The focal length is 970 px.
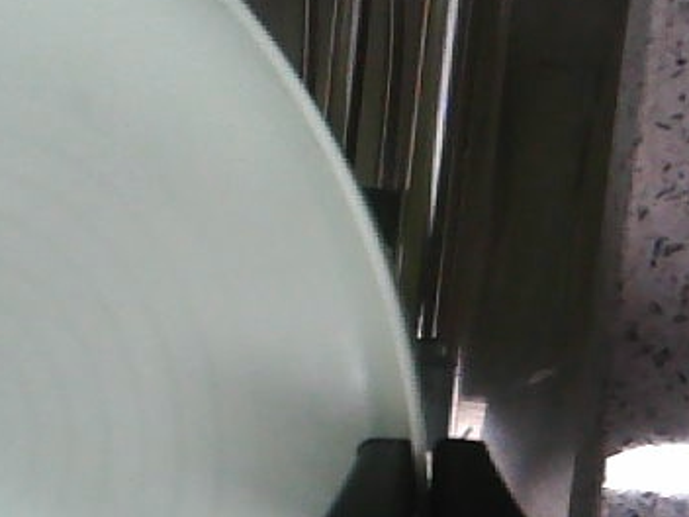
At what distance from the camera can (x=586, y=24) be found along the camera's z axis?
0.552ft

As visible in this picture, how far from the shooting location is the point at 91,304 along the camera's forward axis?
0.15 m

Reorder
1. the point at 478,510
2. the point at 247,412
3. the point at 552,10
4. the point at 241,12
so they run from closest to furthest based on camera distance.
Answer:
the point at 478,510 < the point at 241,12 < the point at 247,412 < the point at 552,10

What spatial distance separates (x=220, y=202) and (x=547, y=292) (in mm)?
64

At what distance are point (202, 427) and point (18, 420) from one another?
0.03m

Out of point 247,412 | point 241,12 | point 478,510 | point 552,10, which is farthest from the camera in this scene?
point 552,10

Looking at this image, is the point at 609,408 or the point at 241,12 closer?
the point at 241,12

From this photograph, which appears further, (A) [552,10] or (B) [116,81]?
(A) [552,10]

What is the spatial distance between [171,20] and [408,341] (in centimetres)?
5.6

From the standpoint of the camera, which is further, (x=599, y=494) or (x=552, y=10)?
(x=552, y=10)

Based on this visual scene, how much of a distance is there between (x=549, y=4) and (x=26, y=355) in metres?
0.12

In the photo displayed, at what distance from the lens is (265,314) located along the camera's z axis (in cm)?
14.0

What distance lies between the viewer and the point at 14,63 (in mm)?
150

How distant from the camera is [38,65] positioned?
149 mm

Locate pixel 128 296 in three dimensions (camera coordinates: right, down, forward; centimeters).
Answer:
(-3.3, 0.6, 15.0)

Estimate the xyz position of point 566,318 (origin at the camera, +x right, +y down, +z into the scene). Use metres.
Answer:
(0.038, 0.010, 0.163)

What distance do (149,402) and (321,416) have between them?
3.1 centimetres

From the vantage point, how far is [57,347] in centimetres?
15.6

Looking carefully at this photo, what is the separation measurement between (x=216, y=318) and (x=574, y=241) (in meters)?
0.06

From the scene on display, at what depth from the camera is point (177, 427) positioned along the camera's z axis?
0.15 meters

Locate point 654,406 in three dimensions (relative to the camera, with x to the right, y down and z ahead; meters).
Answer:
(0.051, 0.024, 0.153)

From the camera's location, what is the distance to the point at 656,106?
15.0 cm

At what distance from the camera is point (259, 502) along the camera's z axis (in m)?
0.14
